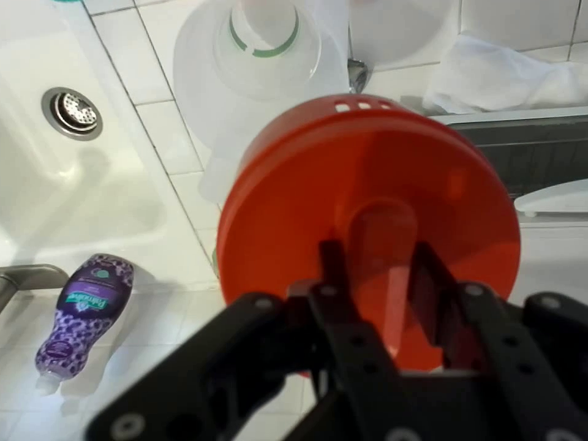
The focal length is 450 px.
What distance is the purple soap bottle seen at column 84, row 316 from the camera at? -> Approximately 0.699m
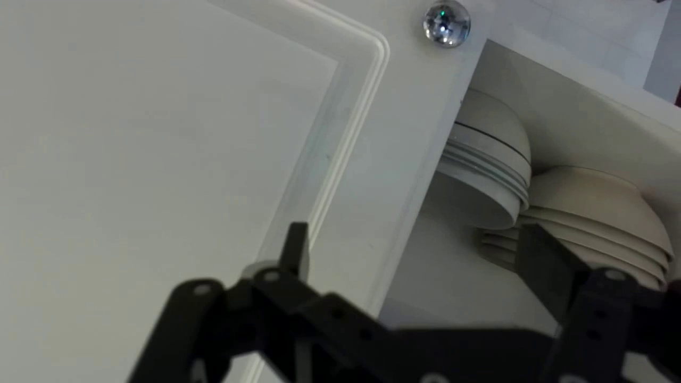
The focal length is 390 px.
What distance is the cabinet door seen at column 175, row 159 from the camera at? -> Approximately 0.256m
